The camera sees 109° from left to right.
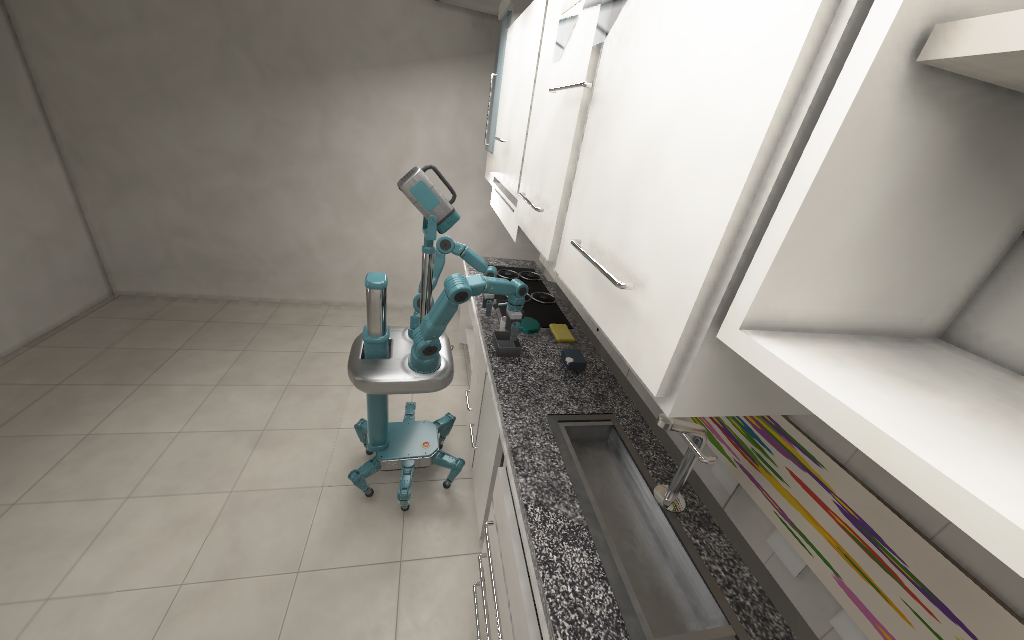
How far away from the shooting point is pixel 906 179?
450mm

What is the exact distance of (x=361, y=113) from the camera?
3137mm

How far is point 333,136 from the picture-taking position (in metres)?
3.18

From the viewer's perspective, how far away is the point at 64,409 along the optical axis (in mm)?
2266

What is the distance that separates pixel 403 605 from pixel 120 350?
2931 mm

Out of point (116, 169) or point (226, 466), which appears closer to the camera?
point (226, 466)

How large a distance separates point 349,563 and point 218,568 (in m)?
0.55

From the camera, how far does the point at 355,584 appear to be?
5.518 ft

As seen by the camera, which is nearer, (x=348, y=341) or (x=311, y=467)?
(x=311, y=467)

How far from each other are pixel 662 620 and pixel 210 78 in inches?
167.13

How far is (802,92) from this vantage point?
0.44 meters

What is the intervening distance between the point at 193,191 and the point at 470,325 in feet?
8.64

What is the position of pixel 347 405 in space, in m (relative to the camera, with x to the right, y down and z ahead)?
(-1.181, 0.614, 2.654)

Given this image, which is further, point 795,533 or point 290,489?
point 290,489

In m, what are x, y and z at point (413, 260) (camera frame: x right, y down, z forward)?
(-1.020, -0.616, 3.829)

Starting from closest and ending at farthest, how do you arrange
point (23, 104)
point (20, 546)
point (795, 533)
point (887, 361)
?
point (887, 361) < point (795, 533) < point (20, 546) < point (23, 104)

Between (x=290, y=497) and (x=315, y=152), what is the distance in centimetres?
274.8

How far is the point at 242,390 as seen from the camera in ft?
8.62

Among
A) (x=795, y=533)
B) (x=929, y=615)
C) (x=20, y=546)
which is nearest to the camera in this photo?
(x=929, y=615)

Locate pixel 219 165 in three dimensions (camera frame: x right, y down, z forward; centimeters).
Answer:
(-247.2, -130.6, 312.6)

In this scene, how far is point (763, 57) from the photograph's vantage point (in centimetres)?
47.0

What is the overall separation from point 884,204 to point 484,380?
5.463 ft

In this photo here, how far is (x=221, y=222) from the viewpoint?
131.22 inches
